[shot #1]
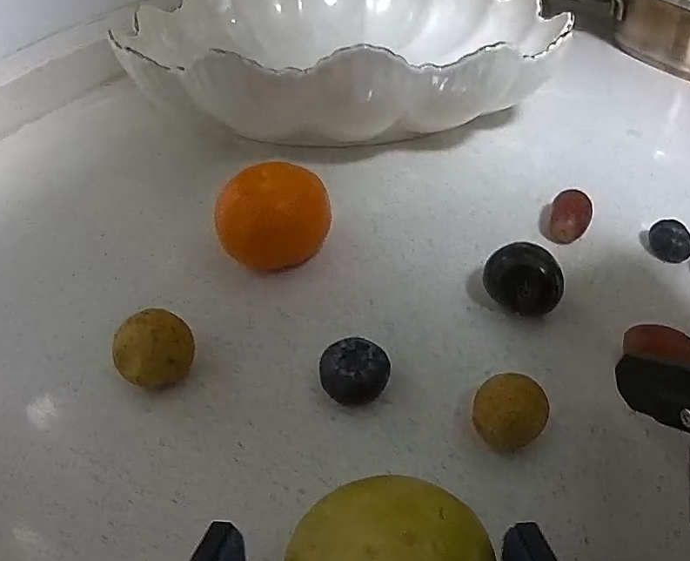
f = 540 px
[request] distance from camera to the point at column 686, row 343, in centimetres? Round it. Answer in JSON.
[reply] {"answer_cm": 16}
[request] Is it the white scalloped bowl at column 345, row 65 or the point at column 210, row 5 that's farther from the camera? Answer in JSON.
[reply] {"answer": "point at column 210, row 5"}
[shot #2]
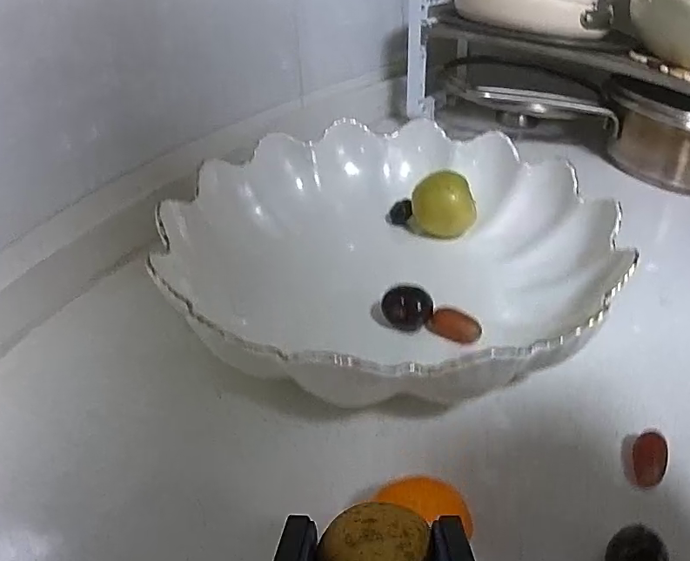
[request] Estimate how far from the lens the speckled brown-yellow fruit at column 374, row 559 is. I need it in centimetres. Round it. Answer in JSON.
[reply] {"answer_cm": 10}
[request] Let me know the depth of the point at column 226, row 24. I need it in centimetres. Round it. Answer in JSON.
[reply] {"answer_cm": 42}
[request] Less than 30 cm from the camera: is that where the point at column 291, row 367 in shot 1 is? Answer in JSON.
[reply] {"answer": true}
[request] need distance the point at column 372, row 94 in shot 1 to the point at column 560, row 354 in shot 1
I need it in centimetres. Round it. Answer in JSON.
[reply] {"answer_cm": 14}
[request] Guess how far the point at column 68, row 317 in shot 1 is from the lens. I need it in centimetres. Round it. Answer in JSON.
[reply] {"answer_cm": 20}
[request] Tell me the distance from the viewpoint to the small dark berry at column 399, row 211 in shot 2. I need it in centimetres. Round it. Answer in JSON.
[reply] {"answer_cm": 40}
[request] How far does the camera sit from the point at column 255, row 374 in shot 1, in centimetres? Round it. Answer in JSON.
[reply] {"answer_cm": 17}
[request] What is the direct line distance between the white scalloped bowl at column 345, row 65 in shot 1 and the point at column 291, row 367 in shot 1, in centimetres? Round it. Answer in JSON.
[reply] {"answer_cm": 12}
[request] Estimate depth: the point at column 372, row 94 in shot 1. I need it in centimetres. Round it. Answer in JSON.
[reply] {"answer_cm": 23}
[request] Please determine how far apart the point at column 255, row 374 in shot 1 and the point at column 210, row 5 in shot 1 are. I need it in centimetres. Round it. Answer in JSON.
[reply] {"answer_cm": 33}
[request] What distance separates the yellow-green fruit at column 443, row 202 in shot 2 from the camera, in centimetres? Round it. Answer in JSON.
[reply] {"answer_cm": 37}
